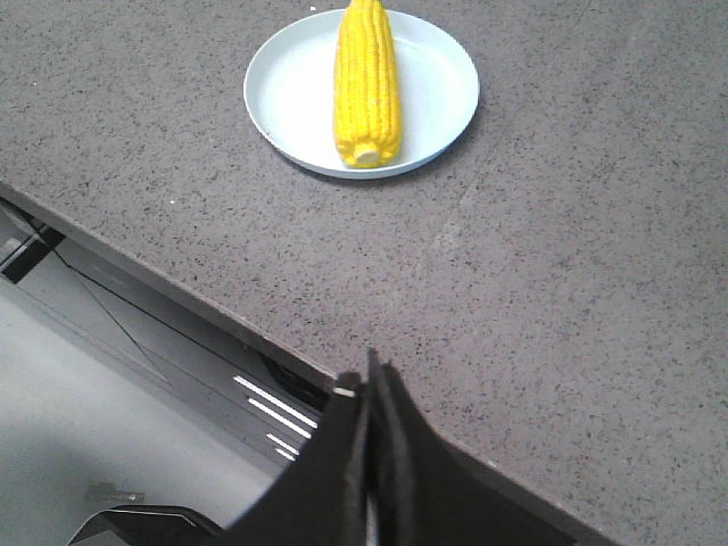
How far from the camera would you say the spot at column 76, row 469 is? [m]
It's about 1.08 m away.
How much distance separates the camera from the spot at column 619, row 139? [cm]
Approximately 44 cm.
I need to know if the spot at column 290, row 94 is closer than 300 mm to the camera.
No
